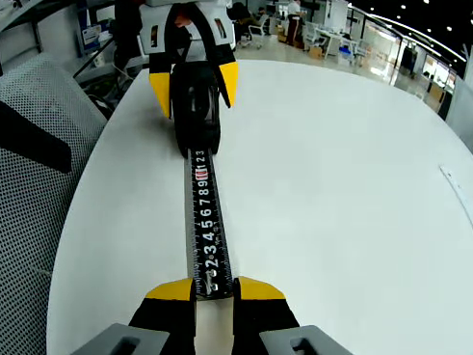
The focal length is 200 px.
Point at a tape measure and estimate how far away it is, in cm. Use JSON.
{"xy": [209, 250], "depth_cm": 13.1}
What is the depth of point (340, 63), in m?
3.148
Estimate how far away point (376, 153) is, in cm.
21.3
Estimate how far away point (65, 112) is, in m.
0.225
